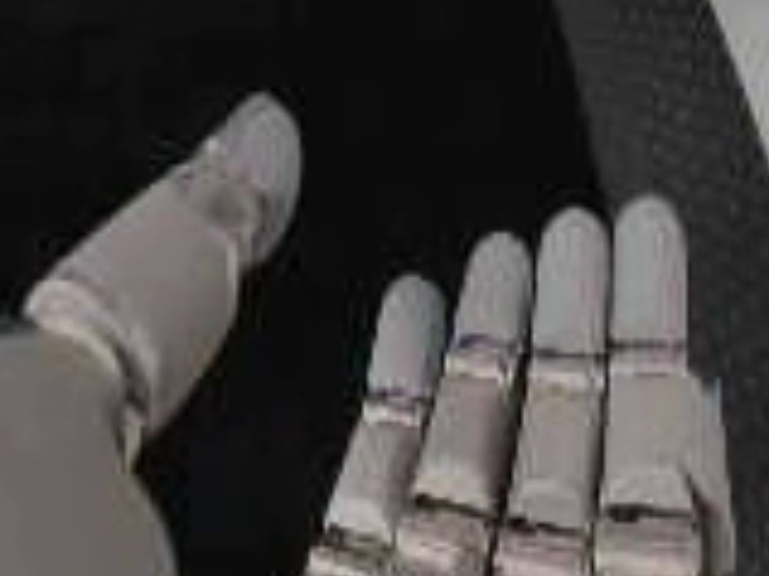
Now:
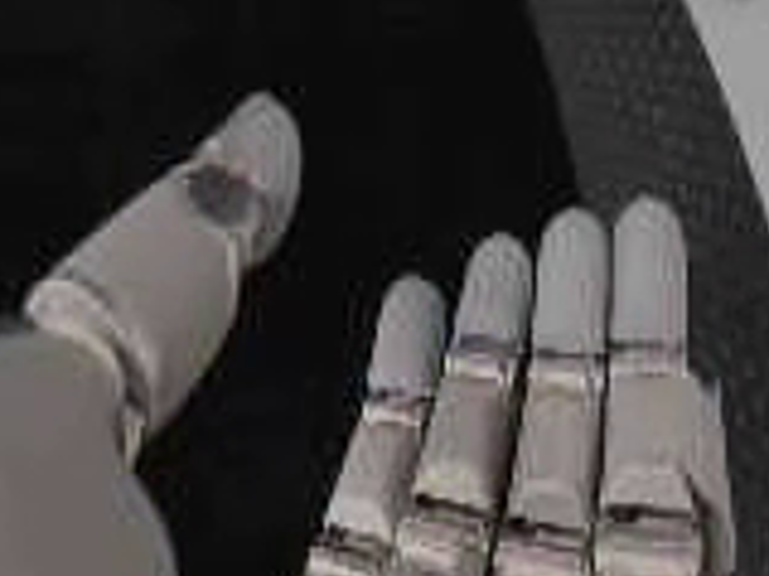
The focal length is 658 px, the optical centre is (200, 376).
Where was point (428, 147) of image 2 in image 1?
[444, 129]
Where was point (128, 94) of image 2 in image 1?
[147, 70]
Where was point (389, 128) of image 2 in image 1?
[406, 109]
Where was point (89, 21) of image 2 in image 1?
out of view
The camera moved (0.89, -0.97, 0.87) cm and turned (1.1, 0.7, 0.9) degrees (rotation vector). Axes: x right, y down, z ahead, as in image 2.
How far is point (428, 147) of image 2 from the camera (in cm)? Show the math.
Same point in image 1: (444, 129)
Lens distortion: too large to triangulate
Depth ≈ 70.5 cm
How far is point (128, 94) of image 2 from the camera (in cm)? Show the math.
Same point in image 1: (147, 70)
Lens distortion: too large to triangulate
Depth ≈ 78.3 cm
